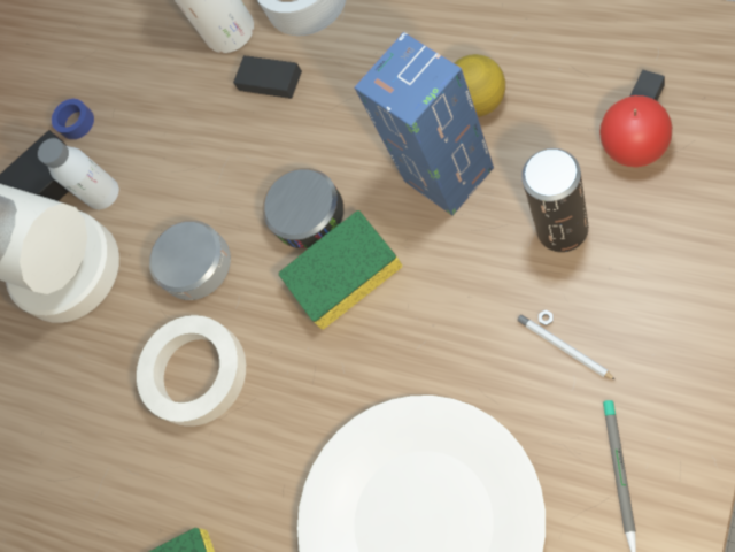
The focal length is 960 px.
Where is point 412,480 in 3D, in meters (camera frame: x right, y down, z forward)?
(0.044, 0.197, 0.925)

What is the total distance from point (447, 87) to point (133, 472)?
516 mm

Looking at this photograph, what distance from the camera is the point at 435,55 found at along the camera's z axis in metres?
0.856

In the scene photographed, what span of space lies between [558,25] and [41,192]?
628 millimetres

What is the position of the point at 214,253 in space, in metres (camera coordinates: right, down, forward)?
(-0.165, -0.024, 1.038)

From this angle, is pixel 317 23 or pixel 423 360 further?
pixel 317 23

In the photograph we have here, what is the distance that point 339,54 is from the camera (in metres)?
1.129

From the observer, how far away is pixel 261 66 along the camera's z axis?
1128 millimetres

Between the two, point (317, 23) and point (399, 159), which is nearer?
point (399, 159)

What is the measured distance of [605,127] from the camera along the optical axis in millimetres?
945

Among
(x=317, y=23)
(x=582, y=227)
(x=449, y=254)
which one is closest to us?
(x=582, y=227)

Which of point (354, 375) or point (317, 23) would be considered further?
point (317, 23)

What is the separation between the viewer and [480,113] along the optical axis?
39.95 inches

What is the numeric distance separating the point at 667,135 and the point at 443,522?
43.5cm

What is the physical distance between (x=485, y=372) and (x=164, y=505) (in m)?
0.357

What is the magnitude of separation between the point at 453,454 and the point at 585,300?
201 mm

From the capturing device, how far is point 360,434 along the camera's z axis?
3.084 ft

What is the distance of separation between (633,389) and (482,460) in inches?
6.24

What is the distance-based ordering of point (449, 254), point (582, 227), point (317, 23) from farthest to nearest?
1. point (317, 23)
2. point (449, 254)
3. point (582, 227)

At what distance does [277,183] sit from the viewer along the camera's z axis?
3.438 ft

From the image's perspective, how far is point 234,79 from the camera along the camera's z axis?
113.2 centimetres

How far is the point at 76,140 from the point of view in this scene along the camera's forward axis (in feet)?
3.903

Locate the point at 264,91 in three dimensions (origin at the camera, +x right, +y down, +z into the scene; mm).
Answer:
(-121, -217, 1127)
